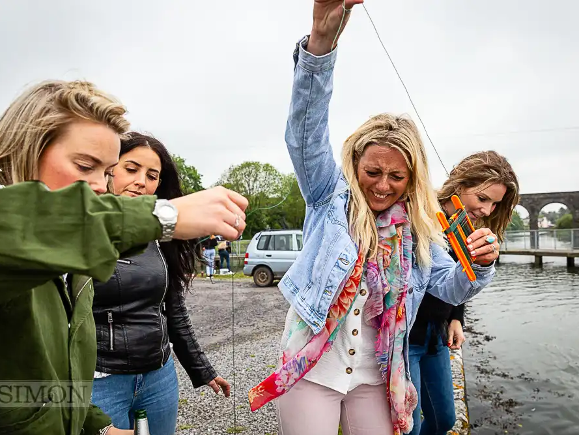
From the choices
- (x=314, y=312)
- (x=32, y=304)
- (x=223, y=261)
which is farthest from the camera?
(x=223, y=261)

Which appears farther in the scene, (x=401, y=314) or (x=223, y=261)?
(x=223, y=261)

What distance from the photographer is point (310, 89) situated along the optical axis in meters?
1.87

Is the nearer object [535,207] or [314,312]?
[314,312]

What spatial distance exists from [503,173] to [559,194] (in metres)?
57.1

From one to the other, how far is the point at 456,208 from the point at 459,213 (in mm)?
50

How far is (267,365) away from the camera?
610cm

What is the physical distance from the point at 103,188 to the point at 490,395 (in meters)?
6.61

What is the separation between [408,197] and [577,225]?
5745cm

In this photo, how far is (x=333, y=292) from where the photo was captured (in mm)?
2030

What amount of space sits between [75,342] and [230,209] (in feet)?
2.28

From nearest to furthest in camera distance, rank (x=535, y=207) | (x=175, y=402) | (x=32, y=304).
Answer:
(x=32, y=304) → (x=175, y=402) → (x=535, y=207)

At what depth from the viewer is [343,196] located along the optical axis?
2.24 m

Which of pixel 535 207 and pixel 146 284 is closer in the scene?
pixel 146 284

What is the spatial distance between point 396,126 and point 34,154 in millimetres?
1640

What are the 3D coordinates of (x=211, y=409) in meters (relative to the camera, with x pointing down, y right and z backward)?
(2.10, -0.86, -4.68)

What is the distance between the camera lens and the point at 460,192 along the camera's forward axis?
319 centimetres

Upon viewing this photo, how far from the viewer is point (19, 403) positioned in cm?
110

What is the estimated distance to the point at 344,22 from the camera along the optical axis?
1.67m

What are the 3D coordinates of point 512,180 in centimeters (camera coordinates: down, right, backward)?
(-27, 165, -314)

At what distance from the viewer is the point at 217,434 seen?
4.14 meters

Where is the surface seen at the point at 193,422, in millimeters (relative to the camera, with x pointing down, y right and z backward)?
(2101, -983, -4391)

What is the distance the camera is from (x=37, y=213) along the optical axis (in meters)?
0.85
